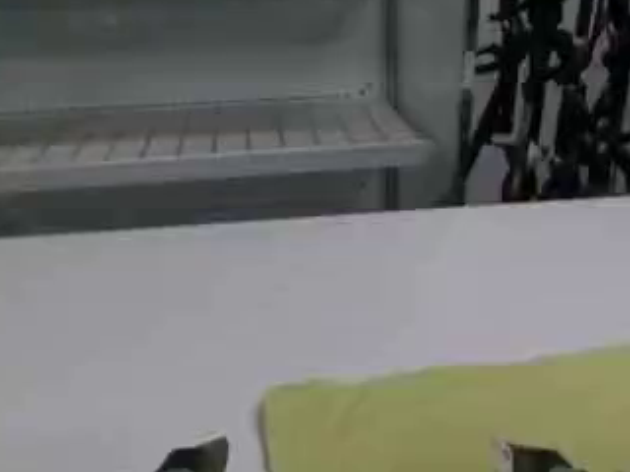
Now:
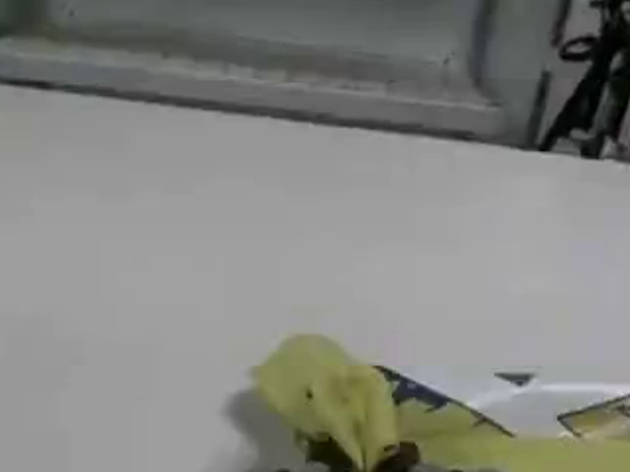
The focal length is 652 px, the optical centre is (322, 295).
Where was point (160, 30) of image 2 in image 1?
[72, 112]
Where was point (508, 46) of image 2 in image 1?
[421, 75]
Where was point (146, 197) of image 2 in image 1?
[119, 362]
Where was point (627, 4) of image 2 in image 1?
[523, 14]
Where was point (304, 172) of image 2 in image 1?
[265, 287]
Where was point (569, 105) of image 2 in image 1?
[486, 114]
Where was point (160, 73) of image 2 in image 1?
[84, 165]
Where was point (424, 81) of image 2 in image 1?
[345, 120]
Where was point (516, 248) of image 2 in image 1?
[489, 339]
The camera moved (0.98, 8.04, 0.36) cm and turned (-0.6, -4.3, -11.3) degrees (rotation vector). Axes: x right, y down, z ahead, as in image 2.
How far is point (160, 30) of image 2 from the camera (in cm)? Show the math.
Match in image 1: (72, 112)
Lens distortion: small
With the camera's turn undone = (72, 112) rotated by (0.6, 4.3, 11.3) degrees = (166, 69)
Shift in y = 69 − 30 = 39 px
Pixels from centre = 69 − 295 = -226 px
Depth = (focal length × move down − pixels from centre × move ahead) ÷ shift = (652 × 8.04 − (-226) × 0.36) ÷ 39 = (5242.08 − (-81.36)) ÷ 39 = 5323.44 ÷ 39 = 136.5 cm
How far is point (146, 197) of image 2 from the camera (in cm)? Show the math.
Match in image 1: (119, 362)
Lens distortion: small
With the camera's turn undone = (119, 362) rotated by (0.6, 4.3, 11.3) degrees = (163, 318)
Shift in y = 318 − 197 = 121 px
Pixels from centre = 318 − 295 = 23 px
Depth = (focal length × move down − pixels from centre × move ahead) ÷ shift = (652 × 8.04 − 23 × 0.36) ÷ 121 = (5242.08 − 8.28) ÷ 121 = 5233.8 ÷ 121 = 43.3 cm
